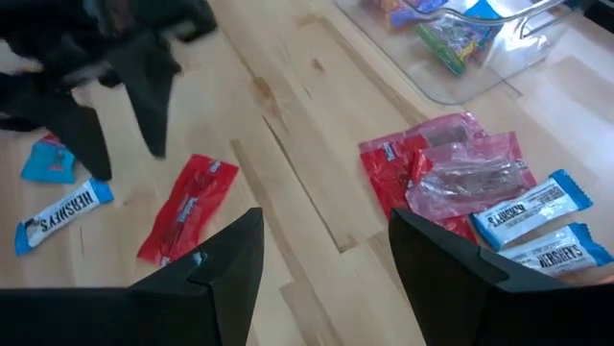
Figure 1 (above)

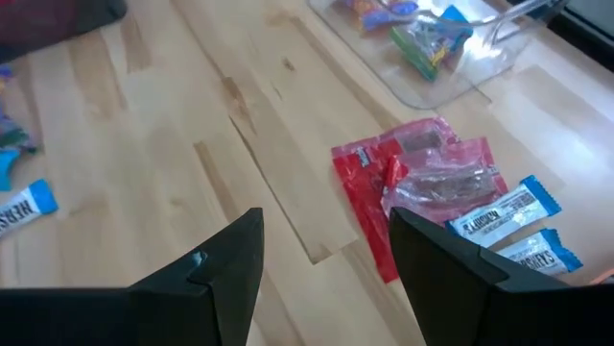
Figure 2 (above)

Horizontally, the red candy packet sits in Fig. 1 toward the left.
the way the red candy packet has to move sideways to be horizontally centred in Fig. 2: left.
